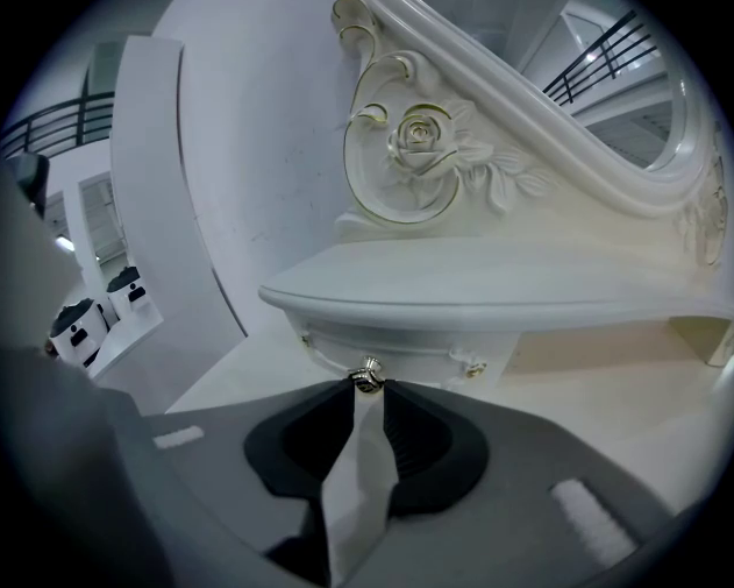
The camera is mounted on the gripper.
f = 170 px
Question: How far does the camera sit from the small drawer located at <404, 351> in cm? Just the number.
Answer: 10.7

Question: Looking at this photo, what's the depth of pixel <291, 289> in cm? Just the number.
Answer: 11.1

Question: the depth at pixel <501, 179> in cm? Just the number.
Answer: 11.9

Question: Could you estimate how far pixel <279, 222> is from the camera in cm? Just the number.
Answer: 31.6

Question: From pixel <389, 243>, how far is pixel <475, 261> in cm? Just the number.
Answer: 9.1

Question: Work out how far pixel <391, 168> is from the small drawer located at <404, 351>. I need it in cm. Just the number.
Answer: 17.1

